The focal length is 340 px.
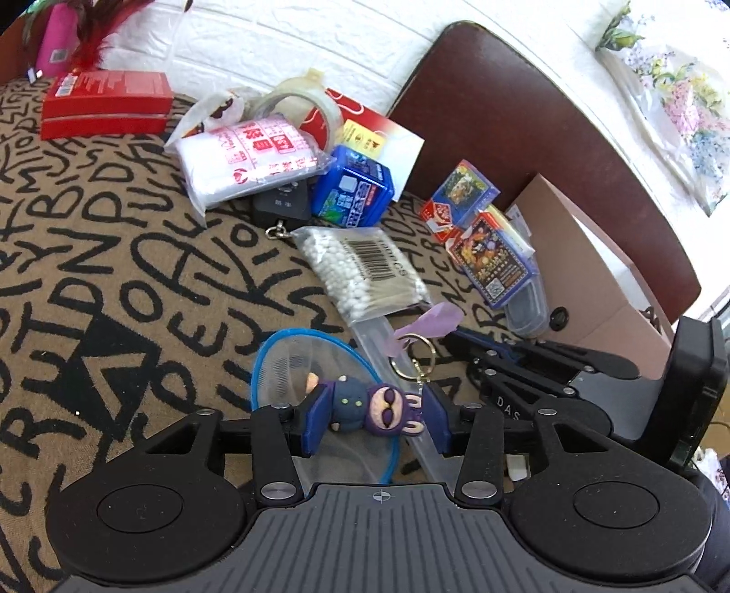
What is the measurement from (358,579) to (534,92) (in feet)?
1.61

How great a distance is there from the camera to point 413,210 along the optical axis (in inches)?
15.87

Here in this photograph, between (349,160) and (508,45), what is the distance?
28.3 centimetres

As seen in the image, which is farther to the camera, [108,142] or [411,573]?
[108,142]

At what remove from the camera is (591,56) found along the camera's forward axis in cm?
30.5

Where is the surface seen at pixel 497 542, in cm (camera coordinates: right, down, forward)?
(2.0, 3.9, 4.5)

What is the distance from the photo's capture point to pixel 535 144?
0.40m

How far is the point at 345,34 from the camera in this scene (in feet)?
1.03

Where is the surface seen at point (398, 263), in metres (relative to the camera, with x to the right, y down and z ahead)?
(0.016, -0.035, 0.255)

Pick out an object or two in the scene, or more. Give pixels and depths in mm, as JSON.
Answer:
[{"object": "doll", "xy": [370, 404], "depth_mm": 160}]

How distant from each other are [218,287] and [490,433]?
6.53 inches

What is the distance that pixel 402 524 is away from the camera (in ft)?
0.17

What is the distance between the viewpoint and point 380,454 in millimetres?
174

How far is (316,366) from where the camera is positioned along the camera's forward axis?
0.19 meters

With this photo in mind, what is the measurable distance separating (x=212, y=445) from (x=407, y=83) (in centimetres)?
42.7

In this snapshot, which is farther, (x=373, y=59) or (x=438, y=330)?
(x=373, y=59)

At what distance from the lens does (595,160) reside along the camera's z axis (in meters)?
0.40
